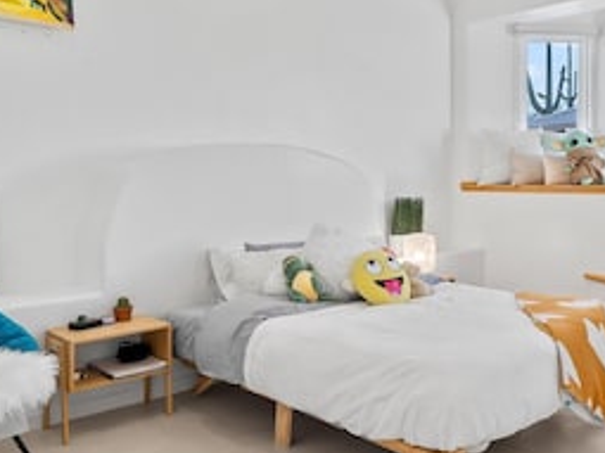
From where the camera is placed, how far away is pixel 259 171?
404 centimetres

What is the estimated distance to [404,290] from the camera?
126 inches

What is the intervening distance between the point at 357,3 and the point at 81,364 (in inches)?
109

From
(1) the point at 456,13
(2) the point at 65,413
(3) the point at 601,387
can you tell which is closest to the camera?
(3) the point at 601,387

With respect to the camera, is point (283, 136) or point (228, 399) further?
point (283, 136)

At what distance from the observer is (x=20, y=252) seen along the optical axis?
136 inches

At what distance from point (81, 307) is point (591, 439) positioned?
7.81ft

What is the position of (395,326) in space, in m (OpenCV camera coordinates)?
(0.38, 0.39, 2.63)

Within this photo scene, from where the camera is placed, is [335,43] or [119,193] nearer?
[119,193]

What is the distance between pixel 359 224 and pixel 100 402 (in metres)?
1.80

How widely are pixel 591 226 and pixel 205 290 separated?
2554 millimetres

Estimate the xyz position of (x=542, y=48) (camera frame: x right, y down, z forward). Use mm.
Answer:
(2044, -1531, 5225)

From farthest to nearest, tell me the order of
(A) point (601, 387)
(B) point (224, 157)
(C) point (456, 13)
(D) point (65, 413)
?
(C) point (456, 13) → (B) point (224, 157) → (D) point (65, 413) → (A) point (601, 387)

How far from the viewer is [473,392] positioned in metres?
2.05

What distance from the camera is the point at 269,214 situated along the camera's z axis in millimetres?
4082

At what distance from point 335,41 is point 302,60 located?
1.05 feet

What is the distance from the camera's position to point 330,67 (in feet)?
14.5

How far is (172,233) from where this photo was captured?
374cm

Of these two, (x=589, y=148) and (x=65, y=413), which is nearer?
(x=65, y=413)

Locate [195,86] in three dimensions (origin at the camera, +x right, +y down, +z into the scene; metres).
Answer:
(-0.55, -0.79, 3.89)

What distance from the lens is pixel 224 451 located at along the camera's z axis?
114 inches

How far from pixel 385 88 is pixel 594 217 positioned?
1.77m

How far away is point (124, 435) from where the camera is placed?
322 centimetres
